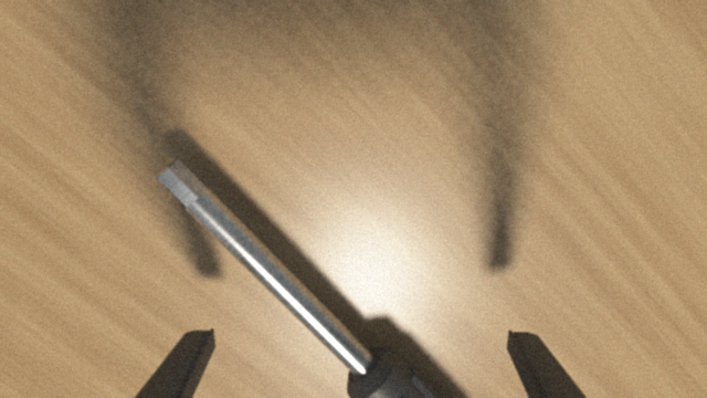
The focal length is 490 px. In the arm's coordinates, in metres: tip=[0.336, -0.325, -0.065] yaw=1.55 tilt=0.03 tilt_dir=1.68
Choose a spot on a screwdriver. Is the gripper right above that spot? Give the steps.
Screwdriver: at (363, 365)
Going straight down, the gripper lands at: (358, 299)
Gap right in the image: about 0.001 m
Gap up in the image: about -0.012 m
Image right, in the arm's axes = (cos(yaw), sin(yaw)) = (cos(1.55), sin(1.55)) = (0.021, 1.000)
Image up, in the arm's axes = (-sin(yaw), cos(yaw)) = (-1.000, 0.021)
Move = gap right * image right + gap up * image up = 0.001 * (0.021, 1.000) + (-0.012) * (-1.000, 0.021) = (0.012, 0.001) m
Target = tip + move = (0.336, -0.325) + (0.012, 0.001) = (0.348, -0.324) m
Distance to move = sqrt(0.012^2 + 0.001^2) = 0.012 m
Lined up (within 0.02 m)? 0.012 < 0.02, so yes
